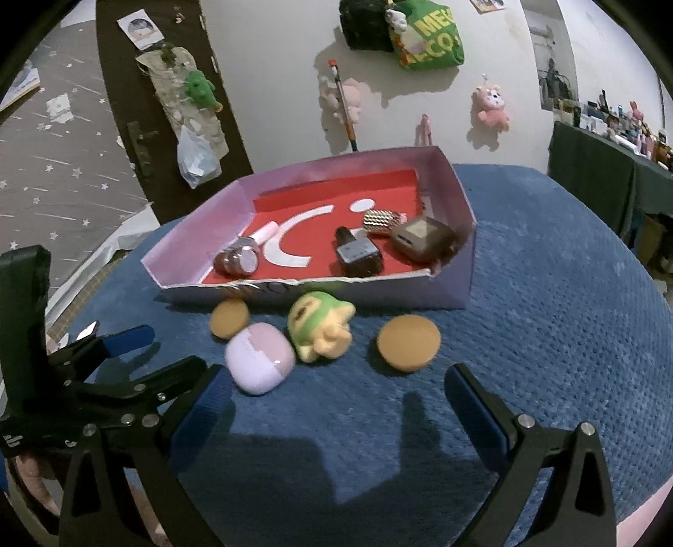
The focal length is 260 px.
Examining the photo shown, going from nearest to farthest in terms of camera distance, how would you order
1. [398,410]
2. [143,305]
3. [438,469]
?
1. [438,469]
2. [398,410]
3. [143,305]

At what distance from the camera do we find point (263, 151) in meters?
1.363

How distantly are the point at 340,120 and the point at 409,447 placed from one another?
133.5 cm

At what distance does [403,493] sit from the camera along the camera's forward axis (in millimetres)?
95

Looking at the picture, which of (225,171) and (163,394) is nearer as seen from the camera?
(163,394)

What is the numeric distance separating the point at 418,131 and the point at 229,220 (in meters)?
1.191

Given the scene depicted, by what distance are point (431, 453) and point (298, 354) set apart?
11.0 centimetres

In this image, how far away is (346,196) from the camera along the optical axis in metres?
0.350

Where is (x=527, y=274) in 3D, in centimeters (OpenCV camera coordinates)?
(16.0, -1.5, 17.4)

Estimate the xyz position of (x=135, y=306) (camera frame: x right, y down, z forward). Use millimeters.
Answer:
(-300, 20, 297)

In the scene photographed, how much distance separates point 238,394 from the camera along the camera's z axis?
0.162 m

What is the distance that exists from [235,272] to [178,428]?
21.5cm

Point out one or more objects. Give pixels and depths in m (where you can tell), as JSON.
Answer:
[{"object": "pink-walled tray", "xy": [457, 194]}, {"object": "brown case", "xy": [421, 240], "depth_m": 0.207}, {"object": "lilac case", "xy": [259, 358], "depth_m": 0.153}]

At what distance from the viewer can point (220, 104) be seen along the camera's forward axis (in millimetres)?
975

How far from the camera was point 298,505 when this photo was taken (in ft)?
0.330

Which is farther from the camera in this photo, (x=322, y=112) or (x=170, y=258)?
(x=322, y=112)

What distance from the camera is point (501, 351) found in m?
0.137

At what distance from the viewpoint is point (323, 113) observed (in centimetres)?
114.4
